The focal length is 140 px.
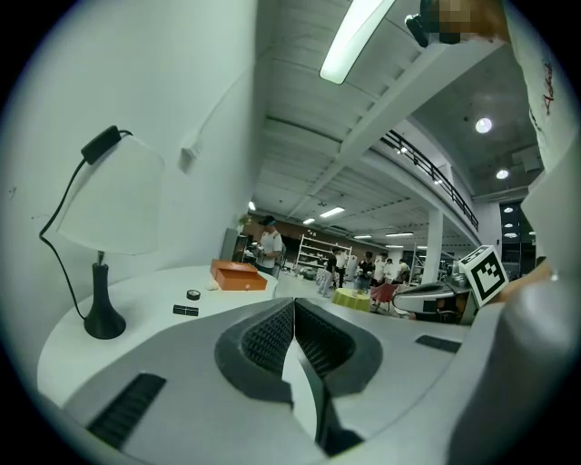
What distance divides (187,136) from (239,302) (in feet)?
2.38

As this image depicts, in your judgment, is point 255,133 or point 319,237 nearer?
point 255,133

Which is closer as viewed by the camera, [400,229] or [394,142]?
[394,142]

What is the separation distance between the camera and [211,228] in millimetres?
1002

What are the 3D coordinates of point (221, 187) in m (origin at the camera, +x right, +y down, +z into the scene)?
(-0.565, -0.337, 0.996)

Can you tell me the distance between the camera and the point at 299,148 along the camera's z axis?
2.12 metres

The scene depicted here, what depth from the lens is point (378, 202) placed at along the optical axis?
3.13 m

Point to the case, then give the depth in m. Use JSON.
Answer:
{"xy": [193, 293], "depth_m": 0.392}

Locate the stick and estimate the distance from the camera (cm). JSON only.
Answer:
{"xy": [186, 311], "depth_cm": 29.6}

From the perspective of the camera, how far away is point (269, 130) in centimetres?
156.6

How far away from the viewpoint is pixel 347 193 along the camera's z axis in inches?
126.23

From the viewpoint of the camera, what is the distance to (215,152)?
718 millimetres

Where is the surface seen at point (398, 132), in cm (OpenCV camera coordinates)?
(221.2, -204.1, 206.3)

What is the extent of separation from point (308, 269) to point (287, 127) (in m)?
4.47

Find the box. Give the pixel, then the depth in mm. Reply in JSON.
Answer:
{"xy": [240, 274], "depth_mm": 726}

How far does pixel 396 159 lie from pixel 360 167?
61.9 cm

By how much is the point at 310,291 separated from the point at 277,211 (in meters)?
2.87

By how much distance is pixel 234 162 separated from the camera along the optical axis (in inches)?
42.45

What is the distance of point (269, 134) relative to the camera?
5.353ft

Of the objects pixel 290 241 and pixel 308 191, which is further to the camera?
pixel 290 241
